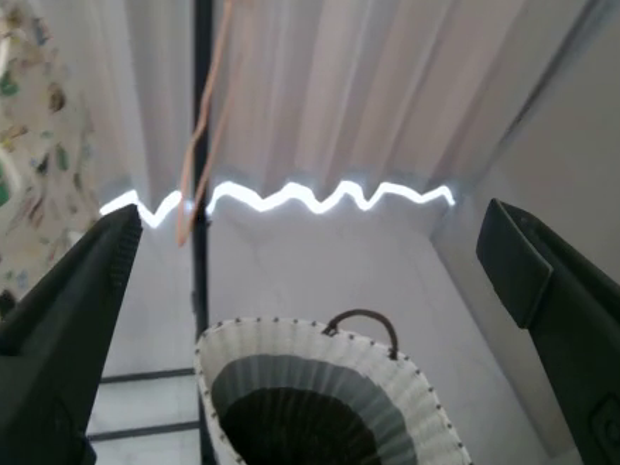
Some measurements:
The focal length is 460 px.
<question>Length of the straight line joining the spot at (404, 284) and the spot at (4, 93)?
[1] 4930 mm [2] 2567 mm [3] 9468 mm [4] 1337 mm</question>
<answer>[4] 1337 mm</answer>
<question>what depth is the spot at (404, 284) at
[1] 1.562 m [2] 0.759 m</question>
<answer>[1] 1.562 m</answer>
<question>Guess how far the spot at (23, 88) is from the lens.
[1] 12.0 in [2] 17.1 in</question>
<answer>[2] 17.1 in</answer>
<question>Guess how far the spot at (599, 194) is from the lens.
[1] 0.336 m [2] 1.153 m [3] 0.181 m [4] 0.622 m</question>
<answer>[2] 1.153 m</answer>
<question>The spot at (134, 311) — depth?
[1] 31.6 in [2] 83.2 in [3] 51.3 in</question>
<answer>[3] 51.3 in</answer>
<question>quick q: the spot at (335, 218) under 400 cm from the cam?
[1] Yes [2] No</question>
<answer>[1] Yes</answer>
